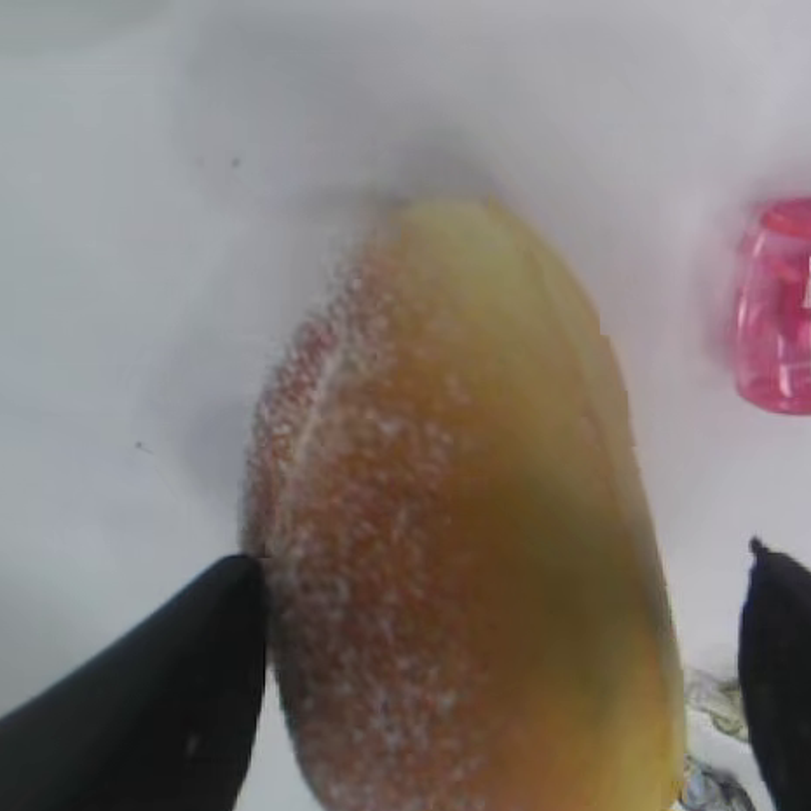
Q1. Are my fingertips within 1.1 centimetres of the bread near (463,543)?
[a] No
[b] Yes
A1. [a] No

